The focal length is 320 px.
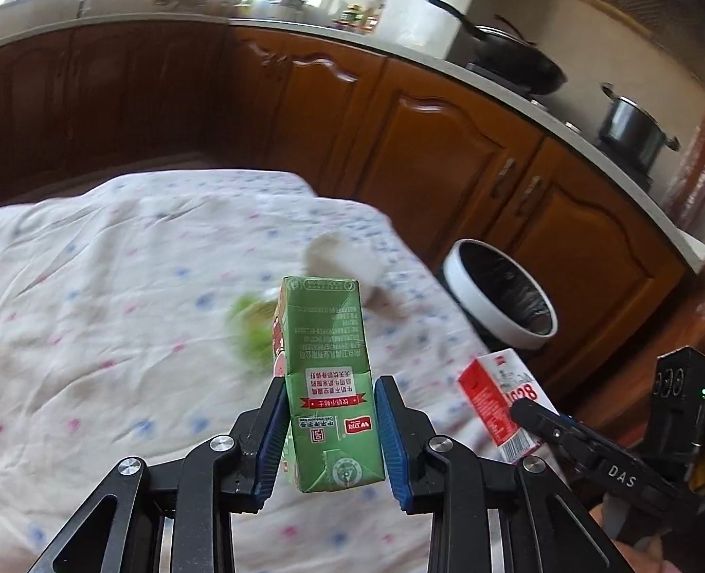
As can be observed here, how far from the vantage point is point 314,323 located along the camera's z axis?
0.368 ft

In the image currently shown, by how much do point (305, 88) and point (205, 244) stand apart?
845 mm

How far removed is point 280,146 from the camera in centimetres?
104.9

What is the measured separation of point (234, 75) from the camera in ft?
3.499

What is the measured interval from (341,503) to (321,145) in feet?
3.179

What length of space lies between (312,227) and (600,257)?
62.2 cm

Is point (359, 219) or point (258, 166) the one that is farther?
point (258, 166)

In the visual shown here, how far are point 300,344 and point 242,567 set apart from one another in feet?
0.478

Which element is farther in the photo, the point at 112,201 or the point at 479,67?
the point at 479,67

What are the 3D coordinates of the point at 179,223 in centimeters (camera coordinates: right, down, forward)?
(-18.9, -7.2, 30.8)

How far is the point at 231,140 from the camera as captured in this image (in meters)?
1.217

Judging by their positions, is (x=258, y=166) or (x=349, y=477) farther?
(x=258, y=166)

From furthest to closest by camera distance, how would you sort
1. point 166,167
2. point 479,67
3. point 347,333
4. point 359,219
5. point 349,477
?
point 166,167, point 479,67, point 359,219, point 347,333, point 349,477

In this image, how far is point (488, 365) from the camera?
0.714 feet

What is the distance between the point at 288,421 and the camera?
96 millimetres

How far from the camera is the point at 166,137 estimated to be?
1.188m

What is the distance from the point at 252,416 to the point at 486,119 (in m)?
0.752

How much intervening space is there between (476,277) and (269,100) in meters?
0.973

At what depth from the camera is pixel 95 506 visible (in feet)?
0.125

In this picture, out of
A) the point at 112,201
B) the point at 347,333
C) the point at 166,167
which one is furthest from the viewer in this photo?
the point at 166,167

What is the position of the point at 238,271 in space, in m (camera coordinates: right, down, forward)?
(-0.110, -0.015, 0.292)

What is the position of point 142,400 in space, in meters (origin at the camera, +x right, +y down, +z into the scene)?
(-0.141, 0.076, 0.170)

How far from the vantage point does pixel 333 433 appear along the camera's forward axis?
0.314 ft
